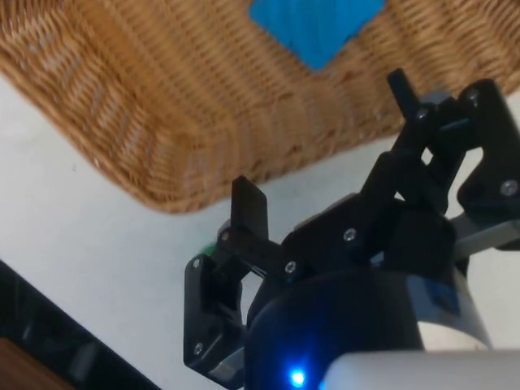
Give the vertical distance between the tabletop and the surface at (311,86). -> 1.6 cm
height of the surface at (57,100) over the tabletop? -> 5.7 cm
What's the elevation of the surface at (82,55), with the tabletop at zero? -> 2.3 cm
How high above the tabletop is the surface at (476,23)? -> 2.1 cm
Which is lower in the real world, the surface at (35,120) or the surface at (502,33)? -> the surface at (35,120)
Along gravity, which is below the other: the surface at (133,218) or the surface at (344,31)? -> the surface at (133,218)
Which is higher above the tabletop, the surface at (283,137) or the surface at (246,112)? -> the surface at (283,137)
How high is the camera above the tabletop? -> 31.6 cm
